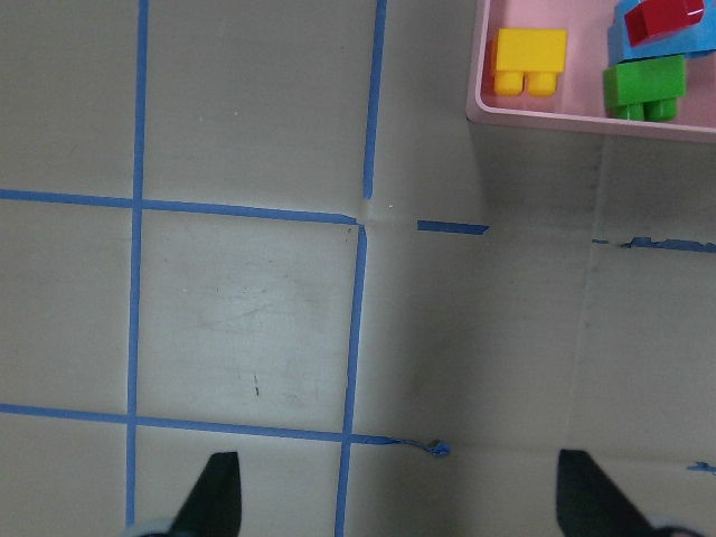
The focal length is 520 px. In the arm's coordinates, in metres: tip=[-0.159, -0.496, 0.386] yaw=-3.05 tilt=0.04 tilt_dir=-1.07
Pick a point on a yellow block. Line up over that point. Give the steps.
Yellow block: at (533, 55)
Going straight down, the gripper lands at: (382, 297)
Gap right in the picture ≈ 0.145 m
Gap up in the picture ≈ 0.232 m
Picture right, in the arm's axes = (cos(yaw), sin(yaw)) = (cos(-3.05), sin(-3.05)) = (-0.996, -0.091)
Picture up, in the arm's axes = (-sin(yaw), cos(yaw)) = (0.091, -0.996)
Move = gap right * picture right + gap up * picture up = 0.145 * (-0.996, -0.091) + 0.232 * (0.091, -0.996) = (-0.123, -0.244) m
Target = tip + move = (-0.159, -0.496) + (-0.123, -0.244) = (-0.282, -0.740) m
Length of the move = sqrt((-0.123)^2 + (-0.244)^2) = 0.273 m
Lined up to begin with (within 0.02 m)? 0.273 >= 0.02, so no
